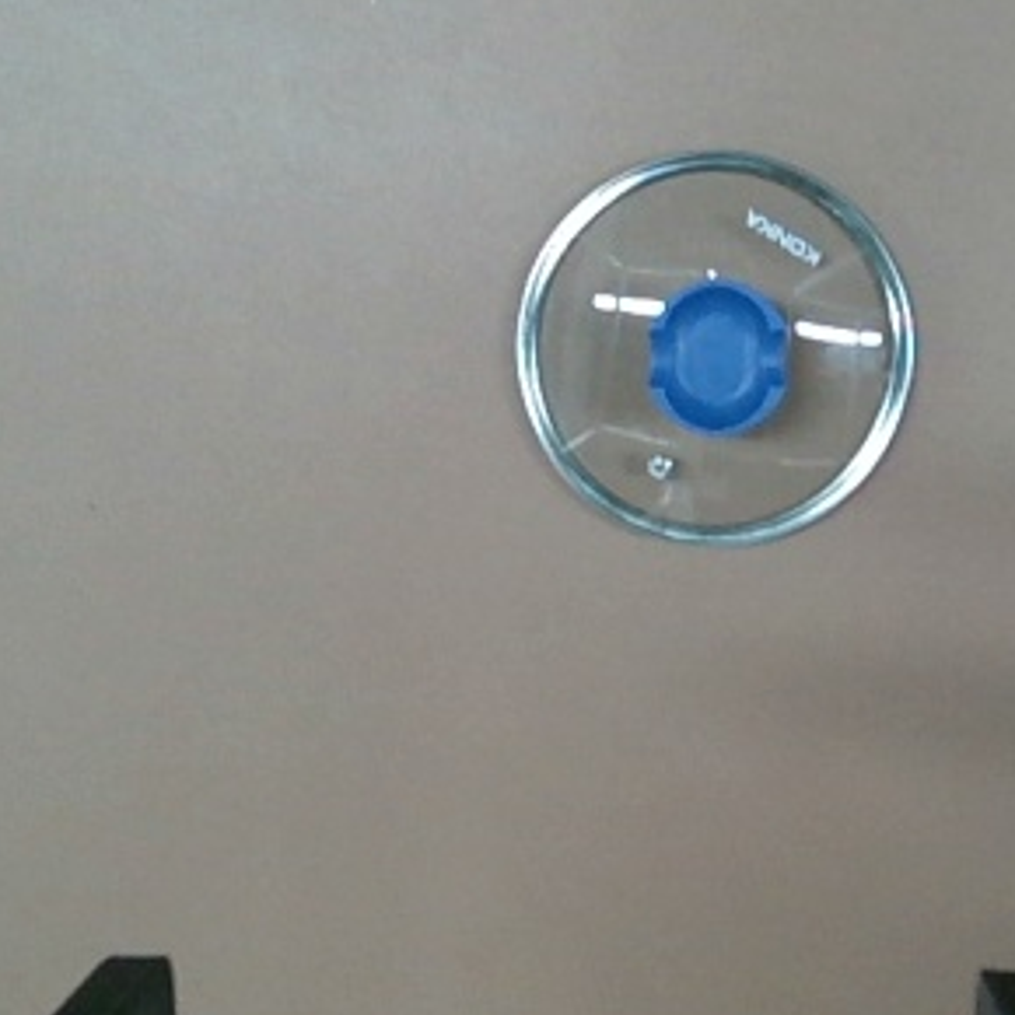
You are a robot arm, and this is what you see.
**Judging by the image, how wide do you think the blue knob seen at [715, 337] is? Give it in centimetres.**
5.4

**What distance separates the blue knob seen at [715, 337] from the camera? Give it in centimetres.**
54.7

